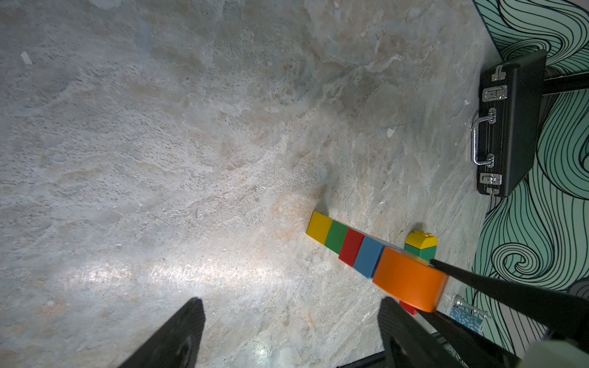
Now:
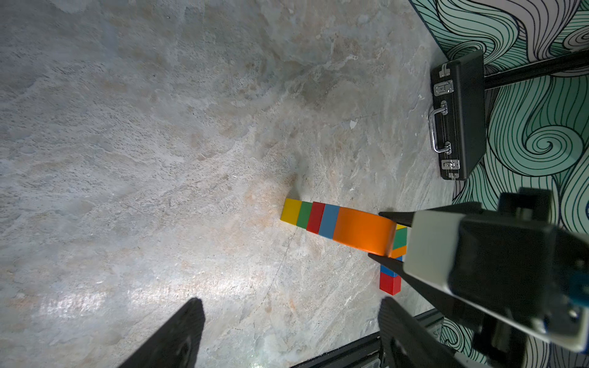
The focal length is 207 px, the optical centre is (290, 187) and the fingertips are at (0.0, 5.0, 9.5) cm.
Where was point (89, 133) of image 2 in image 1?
[119, 140]
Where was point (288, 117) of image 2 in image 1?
[323, 124]
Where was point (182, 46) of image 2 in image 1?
[218, 46]
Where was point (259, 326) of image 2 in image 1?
[276, 339]
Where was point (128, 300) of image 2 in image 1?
[151, 310]
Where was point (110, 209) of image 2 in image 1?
[137, 220]
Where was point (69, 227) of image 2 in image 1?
[97, 237]
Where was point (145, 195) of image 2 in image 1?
[173, 205]
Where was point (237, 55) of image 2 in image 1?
[275, 56]
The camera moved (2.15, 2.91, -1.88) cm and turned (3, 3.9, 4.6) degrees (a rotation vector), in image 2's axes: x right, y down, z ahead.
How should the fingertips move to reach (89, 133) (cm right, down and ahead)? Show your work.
In image 1: (119, 140)
Lens distortion: small
Without the rotation = (119, 140) rotated by (-3, -3.9, -4.6) degrees = (93, 164)
Disparity in y = 164 − 133 = 31 px
Pixels from centre = 164 − 187 = -23 px
Depth = (focal length × move down − pixels from centre × move ahead) / disparity = (207 × 2.91 − (-23) × (-1.88)) / 31 = (602.37 − 43.24) / 31 = 559.13 / 31 = 18.0 cm
Right of the camera ≈ -17.6 cm
Down from the camera ≈ -4.5 cm
Offset = (right, down, depth) − fingertips = (-17.6, -4.5, 18.0) − (0.0, 5.0, 9.5) = (-17.6, -9.5, 8.5) cm
Between the fingers? no
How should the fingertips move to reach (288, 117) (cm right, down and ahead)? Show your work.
In image 1: (323, 124)
Lens distortion: small
Without the rotation = (323, 124) rotated by (-3, -3.9, -4.6) degrees = (304, 134)
Disparity in y = 134 − 117 = 17 px
Pixels from centre = 134 − 187 = -53 px
Depth = (focal length × move down − pixels from centre × move ahead) / disparity = (207 × 2.91 − (-53) × (-1.88)) / 17 = (602.37 − 99.64) / 17 = 502.73 / 17 = 29.6 cm
Right of the camera ≈ -0.3 cm
Down from the camera ≈ -9.4 cm
Offset = (right, down, depth) − fingertips = (-0.3, -9.4, 29.6) − (0.0, 5.0, 9.5) = (-0.3, -14.4, 20.1) cm
Between the fingers? no
